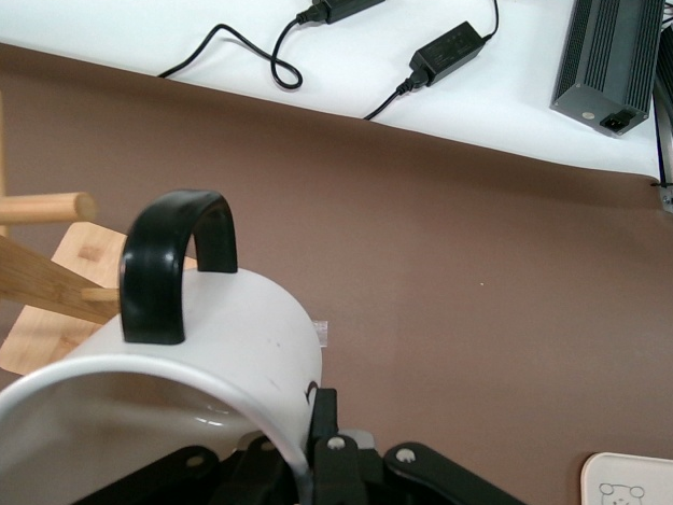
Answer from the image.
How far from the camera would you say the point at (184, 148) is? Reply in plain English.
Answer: In camera coordinates, the point at (184, 148) has a depth of 49.2 centimeters.
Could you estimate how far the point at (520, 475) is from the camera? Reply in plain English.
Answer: Measured from the camera, the point at (520, 475) is 46.7 centimeters away.
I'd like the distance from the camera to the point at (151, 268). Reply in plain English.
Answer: The point at (151, 268) sits 10.2 centimeters from the camera.
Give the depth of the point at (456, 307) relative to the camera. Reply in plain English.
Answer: Measured from the camera, the point at (456, 307) is 50.6 centimeters away.
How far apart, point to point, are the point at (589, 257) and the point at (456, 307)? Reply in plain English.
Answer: In the real scene, the point at (589, 257) and the point at (456, 307) are separated by 21.4 centimeters, point to point.
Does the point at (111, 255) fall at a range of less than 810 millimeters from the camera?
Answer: yes
